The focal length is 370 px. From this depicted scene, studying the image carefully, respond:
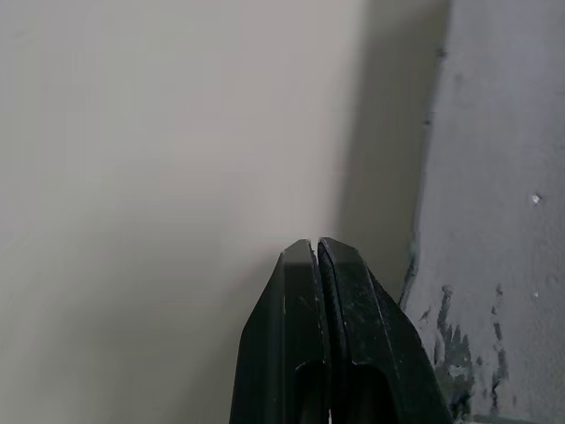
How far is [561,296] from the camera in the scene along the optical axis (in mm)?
81

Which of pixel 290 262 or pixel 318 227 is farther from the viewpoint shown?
pixel 318 227

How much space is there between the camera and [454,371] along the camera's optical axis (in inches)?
3.18

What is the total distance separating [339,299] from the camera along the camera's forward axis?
70mm

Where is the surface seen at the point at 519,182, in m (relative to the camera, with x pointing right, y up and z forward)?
(0.062, 0.008, 0.096)

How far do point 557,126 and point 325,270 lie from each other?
0.255 ft

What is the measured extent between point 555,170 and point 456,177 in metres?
0.025

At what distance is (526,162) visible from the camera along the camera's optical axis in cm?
9.7

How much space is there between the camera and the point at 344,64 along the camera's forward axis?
127 millimetres

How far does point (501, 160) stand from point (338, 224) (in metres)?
0.047

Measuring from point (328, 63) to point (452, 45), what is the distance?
39 millimetres

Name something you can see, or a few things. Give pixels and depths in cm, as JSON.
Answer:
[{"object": "lid", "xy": [504, 226], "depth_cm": 9.3}]

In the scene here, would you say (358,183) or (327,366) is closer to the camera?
(327,366)

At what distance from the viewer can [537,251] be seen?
0.088 metres

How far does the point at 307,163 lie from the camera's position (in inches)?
4.64

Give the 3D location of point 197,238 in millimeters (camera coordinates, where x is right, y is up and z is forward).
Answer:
(-27, -9, 116)

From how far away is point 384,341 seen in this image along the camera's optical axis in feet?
0.204

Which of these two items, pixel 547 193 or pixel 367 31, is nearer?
pixel 547 193
